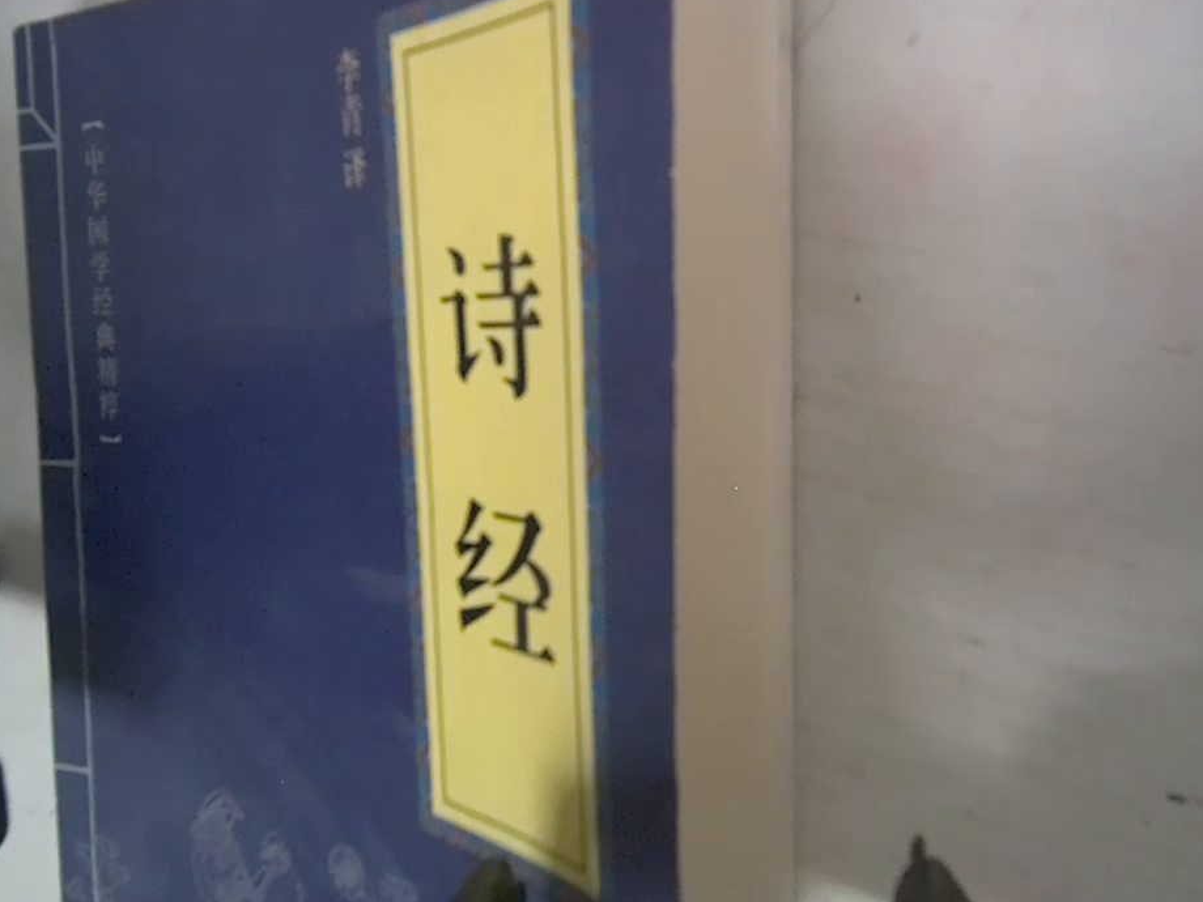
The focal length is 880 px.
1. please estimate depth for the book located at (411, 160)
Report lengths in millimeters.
100 mm.
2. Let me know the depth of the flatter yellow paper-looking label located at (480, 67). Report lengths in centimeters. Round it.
9 cm.
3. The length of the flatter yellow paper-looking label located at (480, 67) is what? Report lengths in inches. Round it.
4 in.
